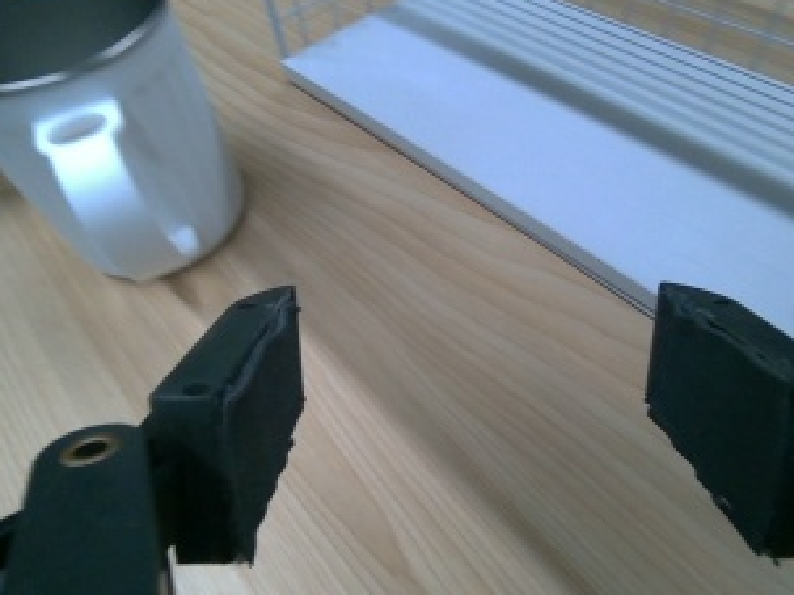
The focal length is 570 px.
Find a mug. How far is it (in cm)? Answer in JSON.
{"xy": [35, 48], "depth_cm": 23.1}
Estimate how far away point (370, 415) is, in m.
0.209
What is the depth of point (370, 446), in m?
0.202
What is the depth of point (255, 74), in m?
0.355
